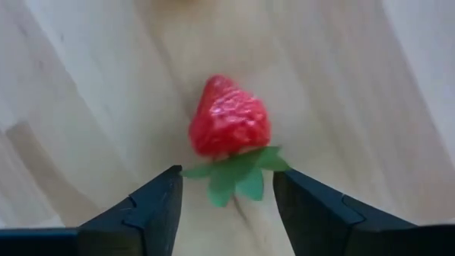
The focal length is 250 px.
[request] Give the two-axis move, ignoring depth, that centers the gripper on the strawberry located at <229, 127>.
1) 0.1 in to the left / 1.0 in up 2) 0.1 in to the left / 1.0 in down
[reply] 1
